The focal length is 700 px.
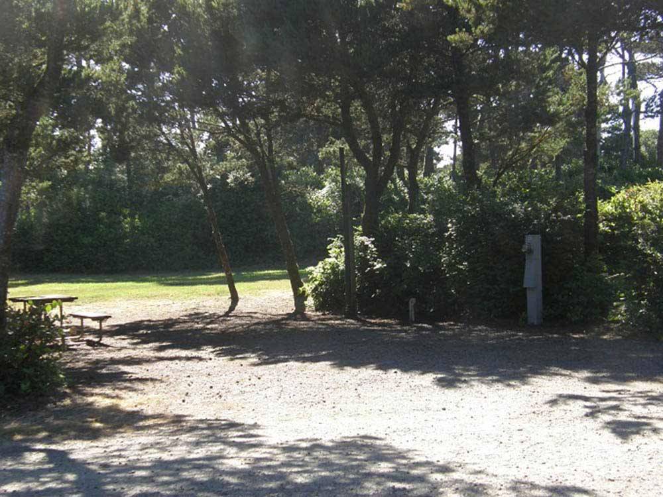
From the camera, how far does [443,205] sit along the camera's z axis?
46.7ft

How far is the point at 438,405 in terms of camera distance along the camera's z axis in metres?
6.94

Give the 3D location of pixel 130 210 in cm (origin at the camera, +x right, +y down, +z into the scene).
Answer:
(-1104, -209, 3816)

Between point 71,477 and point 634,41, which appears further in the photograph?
point 634,41

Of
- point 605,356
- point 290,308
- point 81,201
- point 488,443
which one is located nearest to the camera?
point 488,443

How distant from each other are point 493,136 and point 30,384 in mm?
14021

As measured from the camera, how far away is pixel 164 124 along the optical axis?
54.5 feet

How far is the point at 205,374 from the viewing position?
31.4 ft

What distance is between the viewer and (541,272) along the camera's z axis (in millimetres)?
12297

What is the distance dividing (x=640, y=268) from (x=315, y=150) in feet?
40.9

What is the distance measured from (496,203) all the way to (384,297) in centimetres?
354

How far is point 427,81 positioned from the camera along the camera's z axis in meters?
14.6

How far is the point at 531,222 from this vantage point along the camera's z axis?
1270cm

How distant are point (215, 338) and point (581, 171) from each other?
75.8 feet

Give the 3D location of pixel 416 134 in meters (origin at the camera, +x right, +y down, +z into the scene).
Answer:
(2.26, -3.04, 18.61)

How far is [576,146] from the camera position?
34.1 metres

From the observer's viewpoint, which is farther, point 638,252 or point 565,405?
point 638,252

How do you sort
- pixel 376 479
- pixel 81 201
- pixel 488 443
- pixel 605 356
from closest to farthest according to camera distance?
pixel 376 479 → pixel 488 443 → pixel 605 356 → pixel 81 201

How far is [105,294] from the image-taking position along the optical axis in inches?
965

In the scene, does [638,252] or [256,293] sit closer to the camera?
[638,252]

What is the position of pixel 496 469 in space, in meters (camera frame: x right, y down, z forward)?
(1.09, 1.46, 4.59)

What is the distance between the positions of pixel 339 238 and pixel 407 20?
5.50m

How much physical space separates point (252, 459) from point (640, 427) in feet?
10.1
